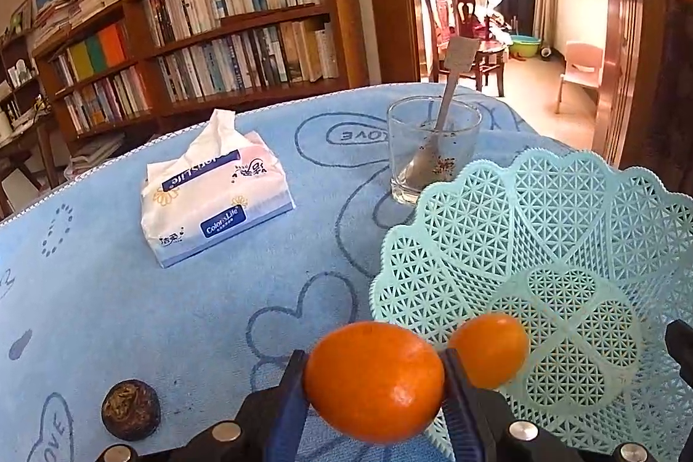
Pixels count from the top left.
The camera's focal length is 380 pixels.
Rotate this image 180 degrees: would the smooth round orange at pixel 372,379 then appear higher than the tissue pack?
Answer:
yes
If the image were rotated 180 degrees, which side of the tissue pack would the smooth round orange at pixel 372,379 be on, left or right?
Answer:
left
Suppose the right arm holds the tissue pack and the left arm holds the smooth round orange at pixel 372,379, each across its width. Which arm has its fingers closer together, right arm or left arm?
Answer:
left arm
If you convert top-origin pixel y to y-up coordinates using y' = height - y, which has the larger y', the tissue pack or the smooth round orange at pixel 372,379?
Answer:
the tissue pack
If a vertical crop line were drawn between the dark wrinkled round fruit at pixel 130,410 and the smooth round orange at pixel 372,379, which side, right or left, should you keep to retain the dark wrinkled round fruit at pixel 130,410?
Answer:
left
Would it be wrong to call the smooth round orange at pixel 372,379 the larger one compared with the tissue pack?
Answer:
yes
